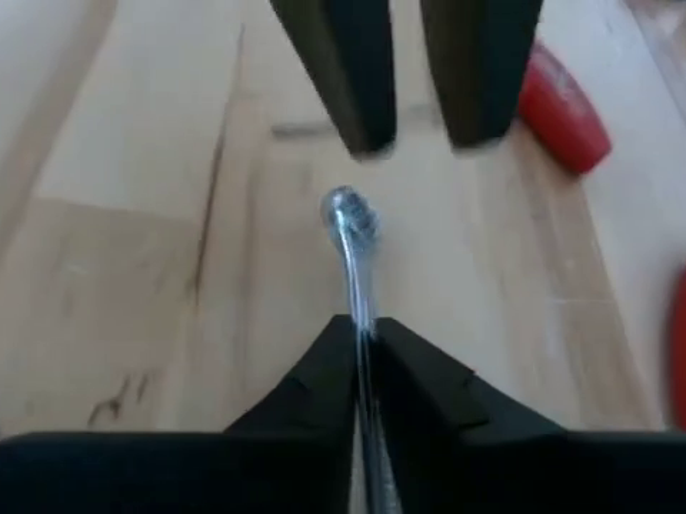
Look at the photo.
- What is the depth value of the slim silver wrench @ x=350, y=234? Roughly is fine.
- 13 cm
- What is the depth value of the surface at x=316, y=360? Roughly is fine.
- 8 cm
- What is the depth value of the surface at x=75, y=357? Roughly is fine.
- 10 cm
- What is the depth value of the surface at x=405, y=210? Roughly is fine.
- 15 cm
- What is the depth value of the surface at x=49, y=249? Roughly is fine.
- 11 cm
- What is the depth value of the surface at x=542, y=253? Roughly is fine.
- 16 cm
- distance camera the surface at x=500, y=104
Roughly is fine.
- 7 cm
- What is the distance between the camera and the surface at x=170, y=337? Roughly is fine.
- 11 cm
